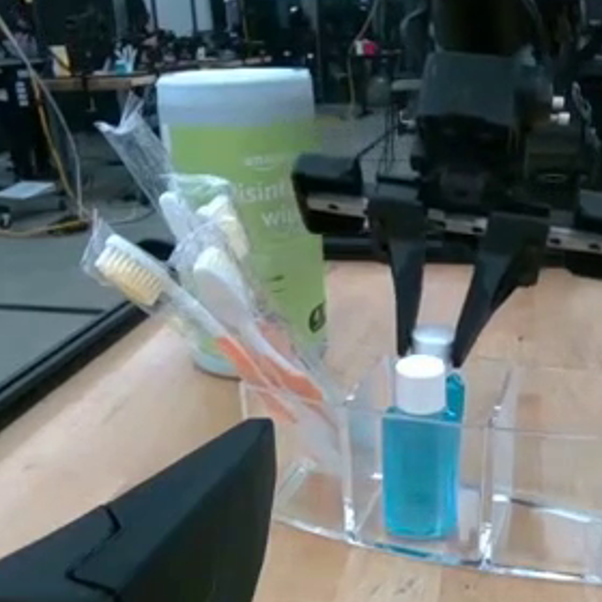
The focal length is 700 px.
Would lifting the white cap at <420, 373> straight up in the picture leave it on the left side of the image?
no
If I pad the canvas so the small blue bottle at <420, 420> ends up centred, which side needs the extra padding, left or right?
right
